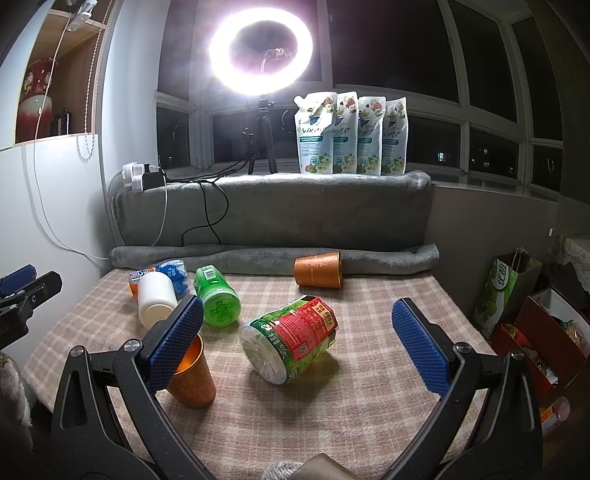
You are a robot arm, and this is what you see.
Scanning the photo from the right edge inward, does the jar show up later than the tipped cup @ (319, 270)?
yes
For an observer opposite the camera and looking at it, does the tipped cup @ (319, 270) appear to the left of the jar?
yes
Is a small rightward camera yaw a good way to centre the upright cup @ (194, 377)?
no
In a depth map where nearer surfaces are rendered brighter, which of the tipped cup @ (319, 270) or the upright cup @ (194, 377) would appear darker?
the tipped cup
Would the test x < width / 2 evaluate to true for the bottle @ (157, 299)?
yes
